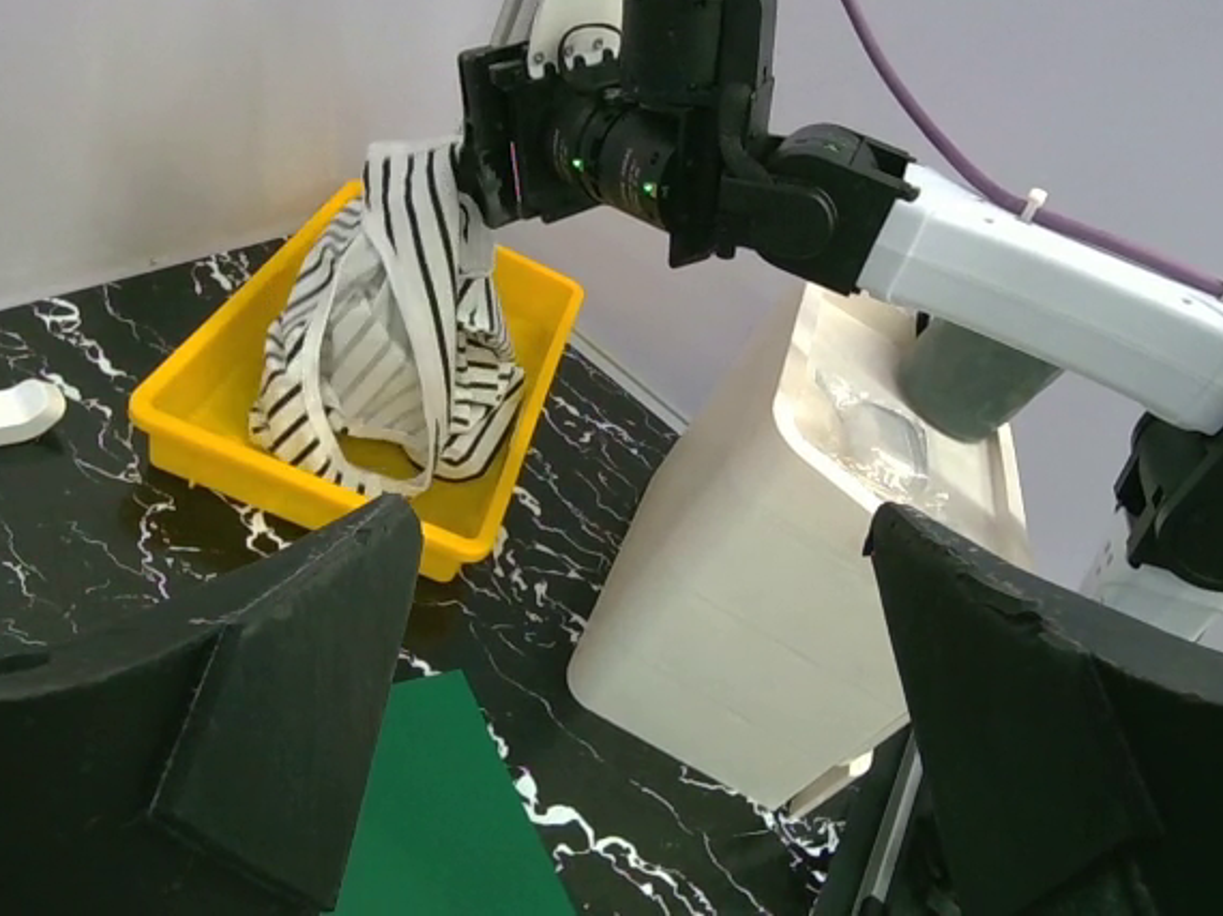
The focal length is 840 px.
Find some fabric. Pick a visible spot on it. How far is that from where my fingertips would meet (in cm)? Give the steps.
Where the fingertips would meet: at (648, 517), depth ≈ 14.9 cm
Fabric: at (387, 346), depth ≈ 58.9 cm
Forward = object depth − fingertip depth = 58.9 − 14.9 = 44.0 cm
Right of the fingertips ≈ -19.0 cm
Down from the fingertips ≈ -6.3 cm
Straight-line distance = √(forward² + right² + down²) = √(44.0² + (-19.0)² + (-6.3)²) = 48.3 cm
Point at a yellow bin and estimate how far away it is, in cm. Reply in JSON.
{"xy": [192, 402], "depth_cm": 59.4}
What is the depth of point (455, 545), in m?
0.560
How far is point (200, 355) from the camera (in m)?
0.584
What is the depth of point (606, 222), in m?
0.928
